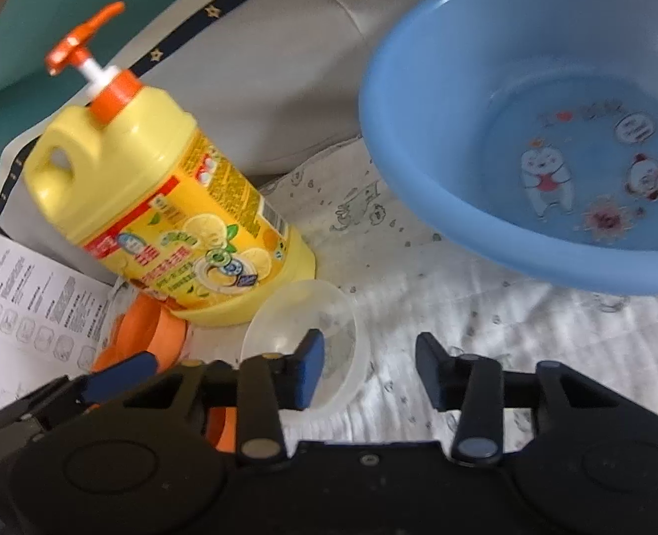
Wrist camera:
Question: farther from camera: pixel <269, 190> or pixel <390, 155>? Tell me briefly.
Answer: That would be pixel <269, 190>.

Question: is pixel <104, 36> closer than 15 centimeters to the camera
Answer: No

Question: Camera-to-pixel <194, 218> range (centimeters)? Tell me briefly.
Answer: It's about 21.3 centimeters away.

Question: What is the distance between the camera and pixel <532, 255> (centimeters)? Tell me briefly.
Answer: It's 13.2 centimeters away.

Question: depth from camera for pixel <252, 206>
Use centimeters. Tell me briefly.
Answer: I'd estimate 23.2 centimeters.

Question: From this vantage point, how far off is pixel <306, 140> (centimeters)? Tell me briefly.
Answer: 35.1 centimeters or so.

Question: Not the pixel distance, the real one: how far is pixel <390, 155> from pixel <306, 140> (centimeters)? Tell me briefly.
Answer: Straight line: 18.6 centimeters.

